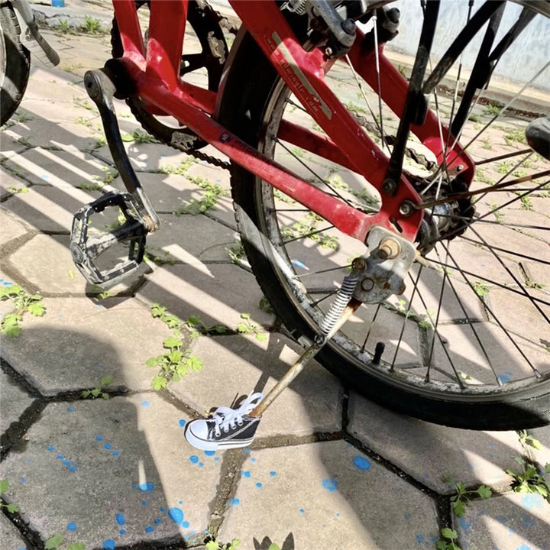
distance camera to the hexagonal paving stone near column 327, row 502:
0.750 m
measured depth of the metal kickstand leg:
0.761 m
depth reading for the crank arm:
0.847 m
